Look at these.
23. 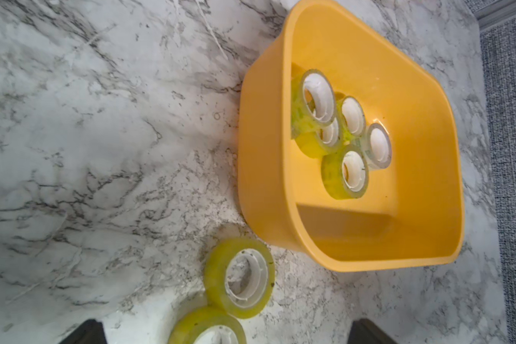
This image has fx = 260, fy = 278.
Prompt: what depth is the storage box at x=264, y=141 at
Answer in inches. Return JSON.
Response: {"result_in": 5.8}

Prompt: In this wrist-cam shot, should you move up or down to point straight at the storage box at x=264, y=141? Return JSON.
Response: {"result": "up"}

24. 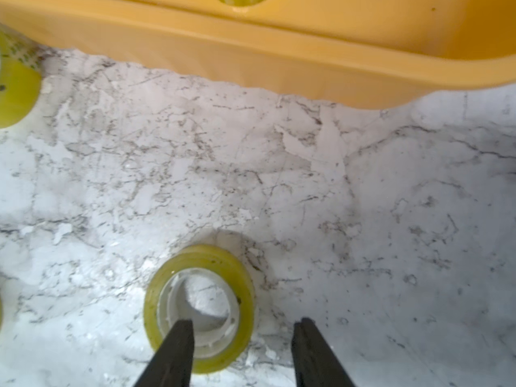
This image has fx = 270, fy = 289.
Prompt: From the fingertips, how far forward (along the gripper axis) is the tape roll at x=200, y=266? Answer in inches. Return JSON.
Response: {"result_in": 1.2}

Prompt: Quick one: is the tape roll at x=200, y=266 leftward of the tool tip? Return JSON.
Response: {"result": true}

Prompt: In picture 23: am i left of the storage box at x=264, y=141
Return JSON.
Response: {"result": true}

